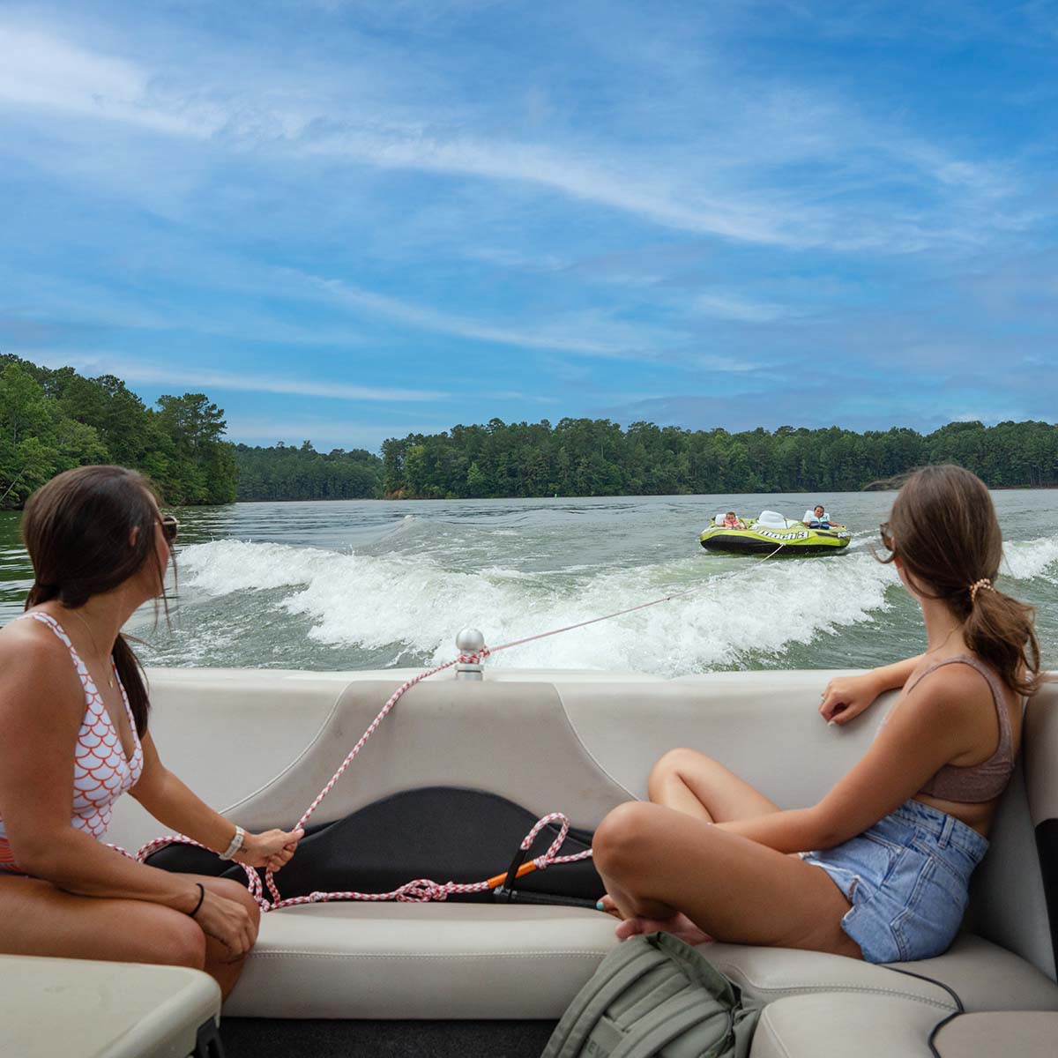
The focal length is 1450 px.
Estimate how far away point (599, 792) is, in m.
3.849
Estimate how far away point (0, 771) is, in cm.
277.1
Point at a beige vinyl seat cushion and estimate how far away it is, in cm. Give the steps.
Location: (421, 961)
Edge pixels: (243, 973), (612, 945)
Size in pixels = √((612 − 243)² + (973 − 945)²) = 370 px
Physical size ≈ 81.3 cm
Depth = focal length × physical size ÷ size in pixels = 1450 × 81.3 ÷ 370 = 318.6 cm
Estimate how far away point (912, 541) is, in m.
3.214
